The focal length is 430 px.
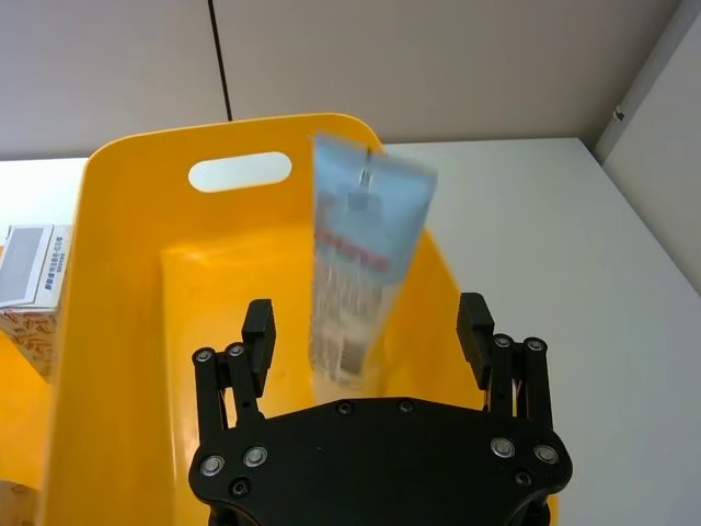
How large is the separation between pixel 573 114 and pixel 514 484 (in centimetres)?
48.3

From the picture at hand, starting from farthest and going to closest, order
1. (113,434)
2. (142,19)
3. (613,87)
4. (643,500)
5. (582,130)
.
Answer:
(582,130), (613,87), (142,19), (643,500), (113,434)

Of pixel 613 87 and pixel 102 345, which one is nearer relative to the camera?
pixel 102 345

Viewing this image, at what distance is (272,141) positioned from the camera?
32.2cm

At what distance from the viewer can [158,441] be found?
0.900 ft

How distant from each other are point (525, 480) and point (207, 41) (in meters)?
0.404

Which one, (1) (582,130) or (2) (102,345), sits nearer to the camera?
(2) (102,345)

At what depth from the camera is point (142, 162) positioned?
301 millimetres

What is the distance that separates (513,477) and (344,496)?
0.130 ft

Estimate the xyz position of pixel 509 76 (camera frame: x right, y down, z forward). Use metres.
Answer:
(0.157, -0.185, 0.425)

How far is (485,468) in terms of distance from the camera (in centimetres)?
10.1

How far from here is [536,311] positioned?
0.382 meters

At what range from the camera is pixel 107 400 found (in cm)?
22.8

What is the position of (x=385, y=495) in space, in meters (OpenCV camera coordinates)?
(0.007, 0.053, 0.097)

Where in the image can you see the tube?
[360,240]

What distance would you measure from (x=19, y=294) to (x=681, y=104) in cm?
56.2

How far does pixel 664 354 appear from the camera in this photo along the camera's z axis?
0.372m

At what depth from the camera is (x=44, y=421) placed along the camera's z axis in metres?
0.280
